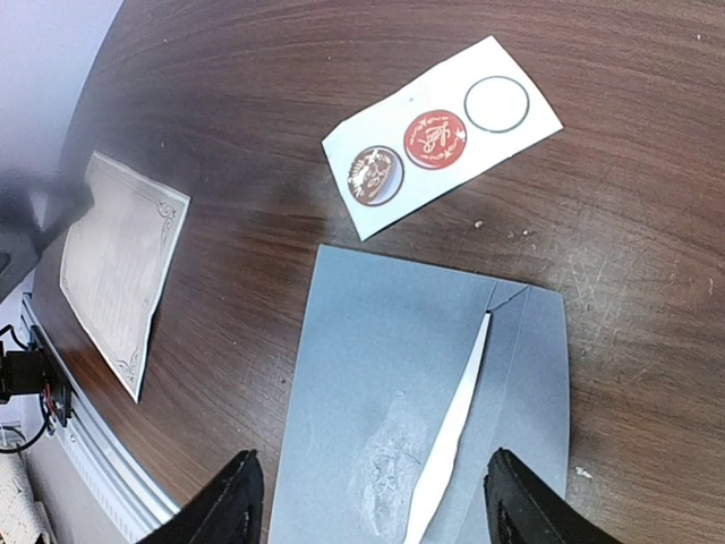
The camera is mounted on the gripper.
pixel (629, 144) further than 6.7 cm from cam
Yes

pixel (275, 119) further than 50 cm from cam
No

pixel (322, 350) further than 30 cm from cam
No

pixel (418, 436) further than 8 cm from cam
Yes

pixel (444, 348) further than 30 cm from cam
No

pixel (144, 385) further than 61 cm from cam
No

